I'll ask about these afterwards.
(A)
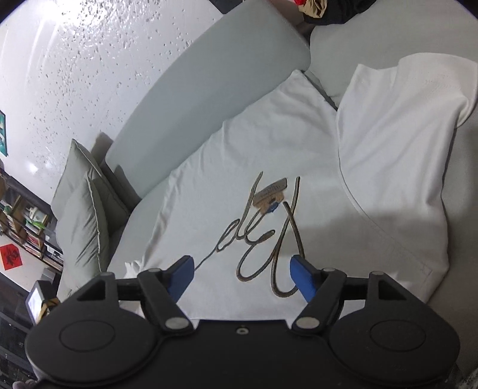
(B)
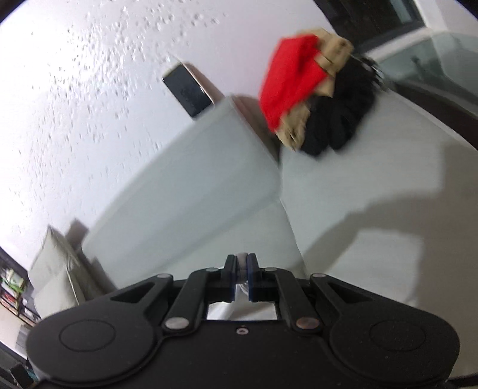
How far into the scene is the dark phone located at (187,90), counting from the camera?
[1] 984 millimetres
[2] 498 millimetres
2

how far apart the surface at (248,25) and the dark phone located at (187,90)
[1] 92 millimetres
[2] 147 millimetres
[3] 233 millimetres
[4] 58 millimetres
3

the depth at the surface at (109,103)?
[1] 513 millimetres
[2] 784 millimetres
1

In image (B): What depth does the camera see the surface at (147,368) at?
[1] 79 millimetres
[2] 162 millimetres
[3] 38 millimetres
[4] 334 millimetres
3

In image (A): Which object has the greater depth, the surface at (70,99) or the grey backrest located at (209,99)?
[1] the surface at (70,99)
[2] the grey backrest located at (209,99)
1

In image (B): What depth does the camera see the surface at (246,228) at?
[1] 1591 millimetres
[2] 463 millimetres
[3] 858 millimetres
2

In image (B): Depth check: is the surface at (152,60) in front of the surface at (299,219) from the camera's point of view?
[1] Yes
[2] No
2

